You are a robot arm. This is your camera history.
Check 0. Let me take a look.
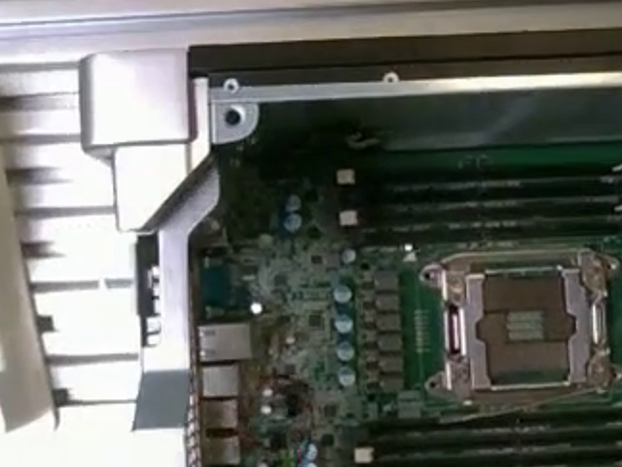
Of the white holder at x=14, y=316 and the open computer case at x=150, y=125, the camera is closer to the open computer case.
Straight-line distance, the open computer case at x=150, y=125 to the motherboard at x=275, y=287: 0.163 meters.
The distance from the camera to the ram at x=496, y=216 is 0.388 meters.
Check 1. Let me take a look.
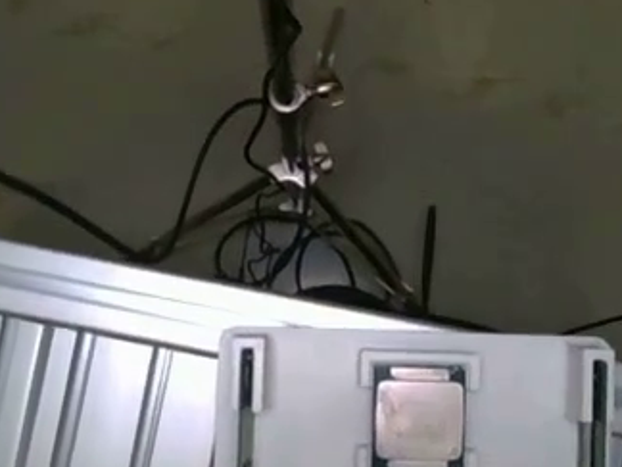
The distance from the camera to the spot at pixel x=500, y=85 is 1.288 meters.
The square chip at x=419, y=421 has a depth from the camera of 0.357 meters.
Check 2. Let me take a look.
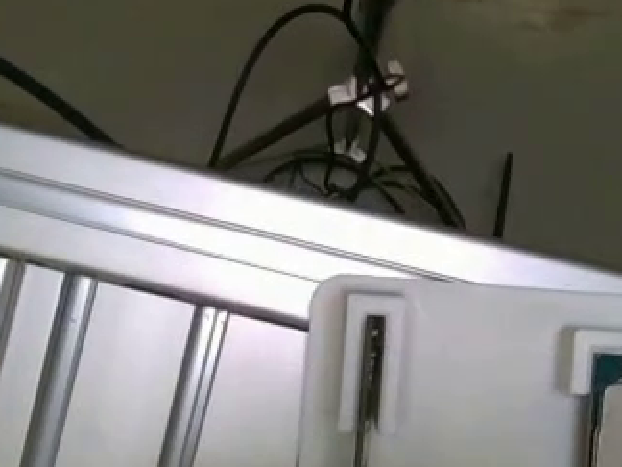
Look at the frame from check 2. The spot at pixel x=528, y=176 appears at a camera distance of 1.073 meters.
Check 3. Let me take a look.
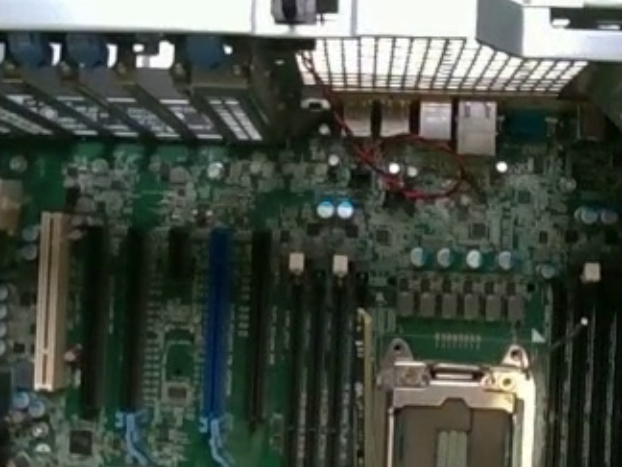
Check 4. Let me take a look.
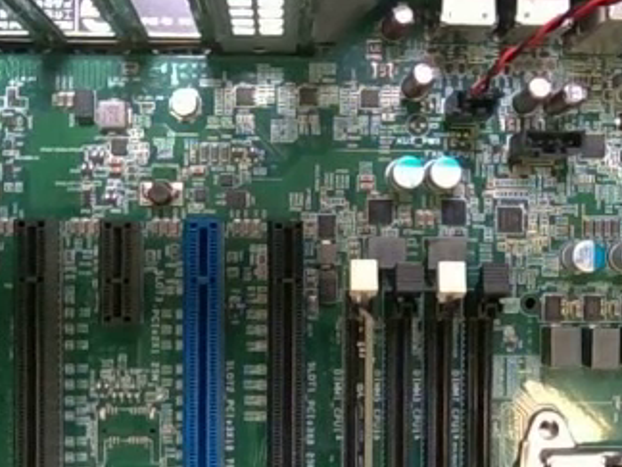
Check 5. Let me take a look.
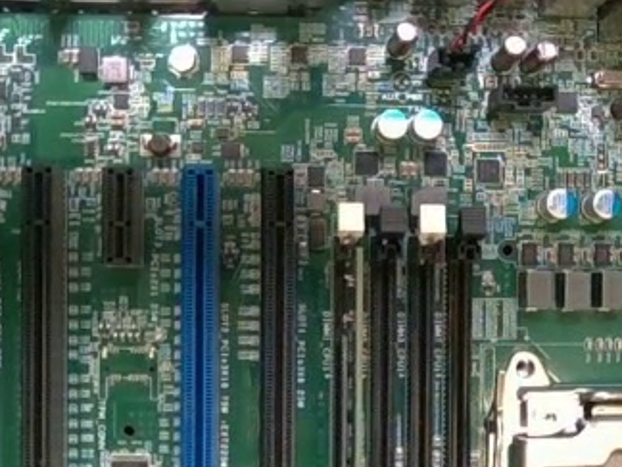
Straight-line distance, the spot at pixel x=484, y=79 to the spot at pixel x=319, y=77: 0.046 meters.
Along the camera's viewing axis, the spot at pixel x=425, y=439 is 0.203 meters out.
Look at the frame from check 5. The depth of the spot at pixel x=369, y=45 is 0.210 meters.
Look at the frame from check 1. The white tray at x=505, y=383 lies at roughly 0.372 meters from the camera.
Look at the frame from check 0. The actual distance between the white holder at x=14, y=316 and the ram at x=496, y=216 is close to 0.257 meters.
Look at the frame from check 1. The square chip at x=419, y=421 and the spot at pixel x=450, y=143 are 0.959 meters apart.
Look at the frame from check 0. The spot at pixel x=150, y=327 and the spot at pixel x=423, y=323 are 0.174 meters apart.
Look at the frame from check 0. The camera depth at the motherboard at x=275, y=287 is 0.387 meters.
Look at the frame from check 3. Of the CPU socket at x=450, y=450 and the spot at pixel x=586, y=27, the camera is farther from the CPU socket at x=450, y=450.
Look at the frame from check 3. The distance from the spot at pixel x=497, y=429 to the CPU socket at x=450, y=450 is 0.025 meters.
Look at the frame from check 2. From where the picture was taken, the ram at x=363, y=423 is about 0.189 meters away.
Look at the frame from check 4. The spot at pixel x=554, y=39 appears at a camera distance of 0.197 meters.
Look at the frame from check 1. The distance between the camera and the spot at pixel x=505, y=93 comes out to 1.286 meters.
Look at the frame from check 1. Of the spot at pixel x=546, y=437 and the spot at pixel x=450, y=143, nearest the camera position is the spot at pixel x=546, y=437.
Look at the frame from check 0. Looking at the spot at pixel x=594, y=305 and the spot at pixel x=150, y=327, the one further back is the spot at pixel x=594, y=305.
